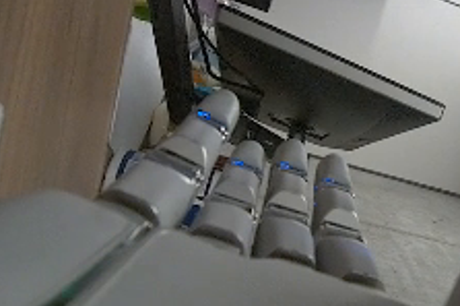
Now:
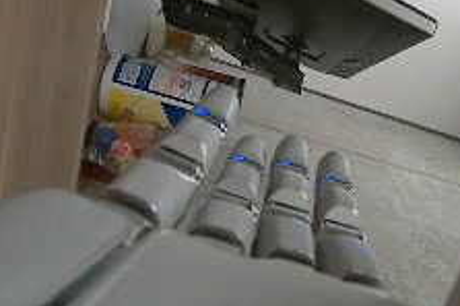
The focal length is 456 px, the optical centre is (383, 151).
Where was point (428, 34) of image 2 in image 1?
[434, 117]
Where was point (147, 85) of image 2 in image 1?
hidden
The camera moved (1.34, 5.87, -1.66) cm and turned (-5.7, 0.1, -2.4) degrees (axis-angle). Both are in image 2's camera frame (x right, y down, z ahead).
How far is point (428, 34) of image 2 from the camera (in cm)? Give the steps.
Same point in image 1: (434, 117)
Lens distortion: small, but non-square pixels can throw off triangulation
Depth ≈ 75.1 cm
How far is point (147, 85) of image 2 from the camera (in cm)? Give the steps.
Same point in image 1: hidden, so can't triangulate
Depth ≈ 78.1 cm
